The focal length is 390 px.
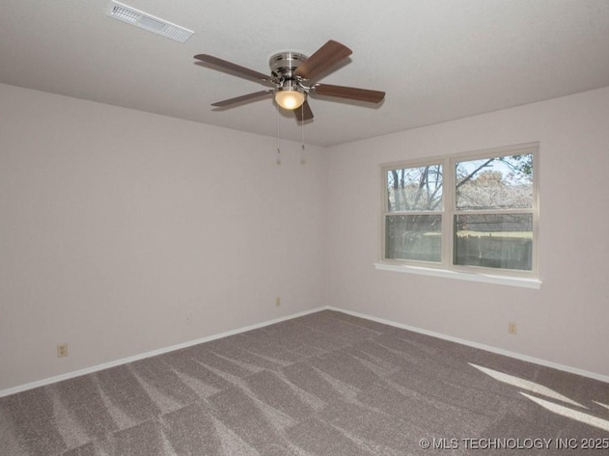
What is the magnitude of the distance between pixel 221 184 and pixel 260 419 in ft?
8.89

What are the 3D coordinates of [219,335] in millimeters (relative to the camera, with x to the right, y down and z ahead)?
(-1009, 1284, 4582)

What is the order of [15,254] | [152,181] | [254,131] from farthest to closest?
[254,131] → [152,181] → [15,254]

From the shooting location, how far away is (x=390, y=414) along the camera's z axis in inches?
115

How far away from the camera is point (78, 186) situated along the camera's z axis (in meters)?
3.58

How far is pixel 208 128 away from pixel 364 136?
201cm

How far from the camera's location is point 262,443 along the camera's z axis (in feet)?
8.42

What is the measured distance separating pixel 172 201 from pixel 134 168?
51cm

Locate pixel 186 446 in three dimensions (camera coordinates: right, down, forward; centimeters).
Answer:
(-77, 144, 254)

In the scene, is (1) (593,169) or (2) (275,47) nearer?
(2) (275,47)

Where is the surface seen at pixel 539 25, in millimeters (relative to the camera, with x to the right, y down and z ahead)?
(1428, -1234, 2359)

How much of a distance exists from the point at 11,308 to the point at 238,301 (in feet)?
7.47

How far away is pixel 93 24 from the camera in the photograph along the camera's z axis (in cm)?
235

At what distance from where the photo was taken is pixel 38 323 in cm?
338

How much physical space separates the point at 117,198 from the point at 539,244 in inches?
165

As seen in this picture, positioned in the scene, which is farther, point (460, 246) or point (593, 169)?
point (460, 246)

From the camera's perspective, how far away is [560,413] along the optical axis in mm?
2902

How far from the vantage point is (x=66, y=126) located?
3.51 m

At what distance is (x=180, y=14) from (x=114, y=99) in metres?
1.73

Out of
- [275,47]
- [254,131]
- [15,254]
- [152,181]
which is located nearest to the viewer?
[275,47]

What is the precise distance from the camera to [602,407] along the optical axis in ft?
9.76

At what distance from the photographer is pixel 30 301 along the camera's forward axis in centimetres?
335

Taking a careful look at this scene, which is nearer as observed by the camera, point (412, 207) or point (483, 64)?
point (483, 64)
